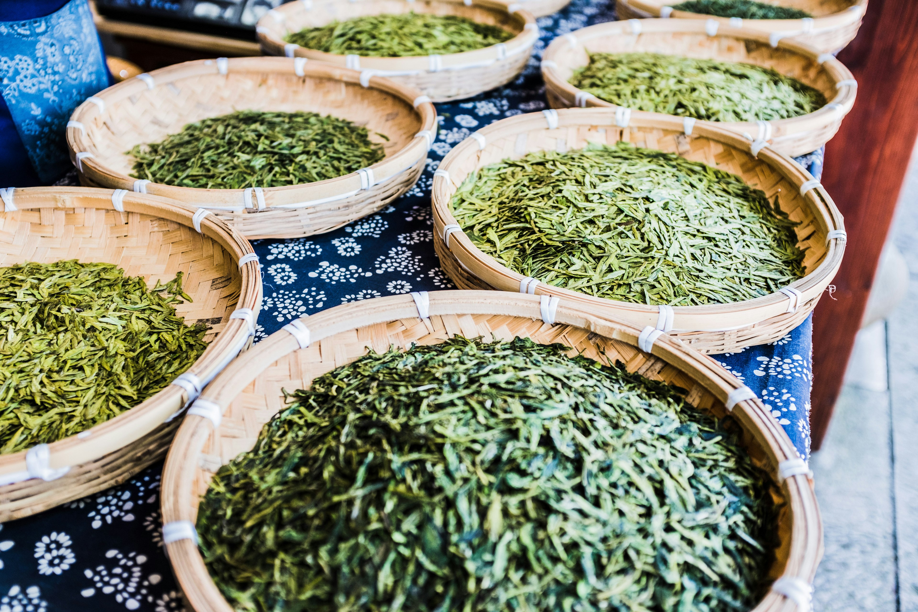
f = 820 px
What's your best estimate of how long the pile of dried tea leaves at (631,225) is in inches? Number only.
11.5
